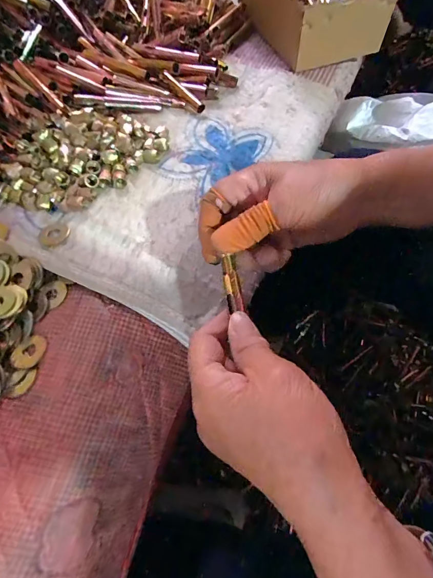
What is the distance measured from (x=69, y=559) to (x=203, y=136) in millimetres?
339

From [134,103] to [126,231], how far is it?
0.158 meters

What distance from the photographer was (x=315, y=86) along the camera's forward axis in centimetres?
39.3

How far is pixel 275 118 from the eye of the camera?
1.205 ft

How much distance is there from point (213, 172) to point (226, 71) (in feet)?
0.605

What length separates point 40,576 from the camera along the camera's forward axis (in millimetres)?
235

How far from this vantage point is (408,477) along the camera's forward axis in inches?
21.84

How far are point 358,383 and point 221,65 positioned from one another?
574 millimetres

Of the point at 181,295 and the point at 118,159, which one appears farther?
the point at 118,159

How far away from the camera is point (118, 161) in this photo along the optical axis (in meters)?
0.330

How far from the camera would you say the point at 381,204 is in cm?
23.5

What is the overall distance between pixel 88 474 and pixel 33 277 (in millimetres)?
147

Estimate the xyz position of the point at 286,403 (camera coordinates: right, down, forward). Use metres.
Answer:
(0.036, 0.055, 0.180)

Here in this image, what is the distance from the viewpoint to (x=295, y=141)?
35.8 cm

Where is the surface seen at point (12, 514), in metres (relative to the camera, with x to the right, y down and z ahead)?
(-0.113, 0.124, 0.229)

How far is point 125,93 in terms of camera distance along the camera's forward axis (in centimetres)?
36.1

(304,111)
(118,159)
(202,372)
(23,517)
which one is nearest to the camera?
(202,372)

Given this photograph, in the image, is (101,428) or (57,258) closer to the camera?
(101,428)

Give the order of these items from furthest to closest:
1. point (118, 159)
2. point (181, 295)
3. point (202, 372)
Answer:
point (118, 159) > point (181, 295) > point (202, 372)

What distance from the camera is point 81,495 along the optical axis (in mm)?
246

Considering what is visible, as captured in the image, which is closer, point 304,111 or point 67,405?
point 67,405

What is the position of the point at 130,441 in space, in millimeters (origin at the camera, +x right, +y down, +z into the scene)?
(-58, 105, 274)

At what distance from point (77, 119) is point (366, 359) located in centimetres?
62.0
